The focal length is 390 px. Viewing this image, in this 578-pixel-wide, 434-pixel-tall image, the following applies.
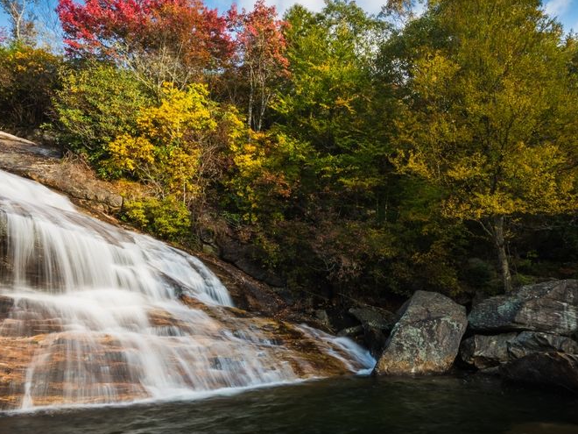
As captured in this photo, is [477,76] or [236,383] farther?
[477,76]

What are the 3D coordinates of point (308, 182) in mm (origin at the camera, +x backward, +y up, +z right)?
(-17487, 1544, 942)

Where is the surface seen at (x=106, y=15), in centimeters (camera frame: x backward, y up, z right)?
(-1766, 880, -789)

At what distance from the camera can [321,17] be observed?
23822mm

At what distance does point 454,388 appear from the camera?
795cm

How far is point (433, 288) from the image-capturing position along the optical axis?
14.0 m

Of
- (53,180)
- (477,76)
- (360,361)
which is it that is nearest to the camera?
(360,361)

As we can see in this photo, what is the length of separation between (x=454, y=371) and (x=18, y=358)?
9413mm

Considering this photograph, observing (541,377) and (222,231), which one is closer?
(541,377)

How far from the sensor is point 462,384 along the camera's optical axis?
27.3 ft

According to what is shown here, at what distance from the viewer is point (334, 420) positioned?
6.02 m

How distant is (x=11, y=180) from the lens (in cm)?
1402

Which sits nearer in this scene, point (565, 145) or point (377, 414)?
point (377, 414)

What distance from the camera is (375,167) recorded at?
55.1 ft

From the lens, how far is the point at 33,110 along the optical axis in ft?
75.4

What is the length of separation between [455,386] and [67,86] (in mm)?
18812

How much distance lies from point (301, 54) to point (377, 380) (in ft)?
53.6

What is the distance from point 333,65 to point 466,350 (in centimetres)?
1410

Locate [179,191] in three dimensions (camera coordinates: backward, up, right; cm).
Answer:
(-1662, 106, -449)

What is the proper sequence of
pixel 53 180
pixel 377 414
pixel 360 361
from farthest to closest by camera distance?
pixel 53 180 → pixel 360 361 → pixel 377 414

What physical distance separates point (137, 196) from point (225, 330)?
8457mm

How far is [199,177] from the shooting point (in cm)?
1686

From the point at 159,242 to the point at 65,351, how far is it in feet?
22.0
